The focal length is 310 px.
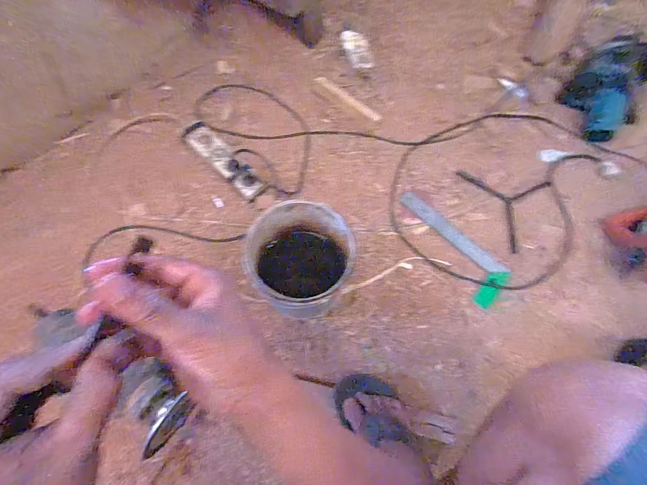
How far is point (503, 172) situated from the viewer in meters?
0.845

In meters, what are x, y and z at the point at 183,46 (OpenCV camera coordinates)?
(-0.406, -0.569, 0.903)

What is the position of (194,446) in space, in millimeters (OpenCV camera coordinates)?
(-239, 377, 573)

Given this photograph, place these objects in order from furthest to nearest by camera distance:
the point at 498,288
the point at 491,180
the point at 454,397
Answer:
the point at 491,180
the point at 498,288
the point at 454,397

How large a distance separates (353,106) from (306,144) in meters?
0.196

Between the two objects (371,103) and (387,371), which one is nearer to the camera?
(387,371)

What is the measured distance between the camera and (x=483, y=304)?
69.4 centimetres

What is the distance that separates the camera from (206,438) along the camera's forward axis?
1.887 feet

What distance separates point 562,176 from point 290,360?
88.5cm

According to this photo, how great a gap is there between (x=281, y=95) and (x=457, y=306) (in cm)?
75.6

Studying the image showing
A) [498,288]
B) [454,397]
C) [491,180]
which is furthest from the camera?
[491,180]

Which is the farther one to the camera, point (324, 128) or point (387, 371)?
point (324, 128)

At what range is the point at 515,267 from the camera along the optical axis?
725 millimetres

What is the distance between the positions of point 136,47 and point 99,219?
503 mm

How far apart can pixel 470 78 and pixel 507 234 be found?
1.744 ft

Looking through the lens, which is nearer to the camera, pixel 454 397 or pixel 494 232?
pixel 454 397

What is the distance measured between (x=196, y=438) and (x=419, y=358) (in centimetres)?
46.0

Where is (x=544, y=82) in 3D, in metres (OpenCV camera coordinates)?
(0.688, -0.498, 0.967)

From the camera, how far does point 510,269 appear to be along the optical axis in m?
0.725

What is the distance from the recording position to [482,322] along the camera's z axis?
0.680 m

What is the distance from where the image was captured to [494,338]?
0.666 m

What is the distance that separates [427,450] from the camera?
1.754 feet

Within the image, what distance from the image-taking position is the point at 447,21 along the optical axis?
104.8cm
